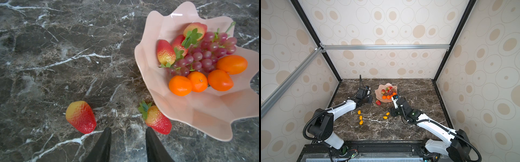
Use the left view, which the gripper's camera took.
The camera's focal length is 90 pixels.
Q1. Need depth of the rim-side strawberry at pixel [157, 120] from the camera.
1. 16.6 cm 2. 25.6 cm
A1. 1

Q2. I'd like the real length of the outer strawberry at pixel [81, 117], please.
1. 12.4 cm 2. 6.0 cm 3. 25.5 cm 4. 52.4 cm
A2. 2

